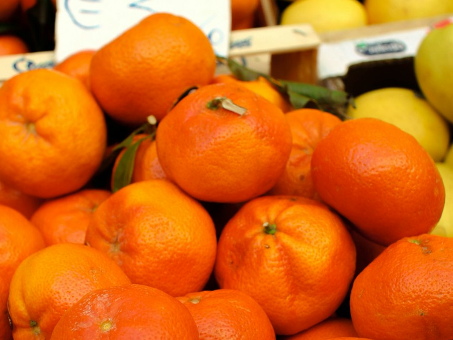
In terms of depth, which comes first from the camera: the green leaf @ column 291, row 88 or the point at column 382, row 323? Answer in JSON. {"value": "point at column 382, row 323"}
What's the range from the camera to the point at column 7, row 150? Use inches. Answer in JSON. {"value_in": 17.9}
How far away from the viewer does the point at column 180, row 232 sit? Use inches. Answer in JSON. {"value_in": 16.3}
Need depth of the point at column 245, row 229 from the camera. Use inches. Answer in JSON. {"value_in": 16.6}
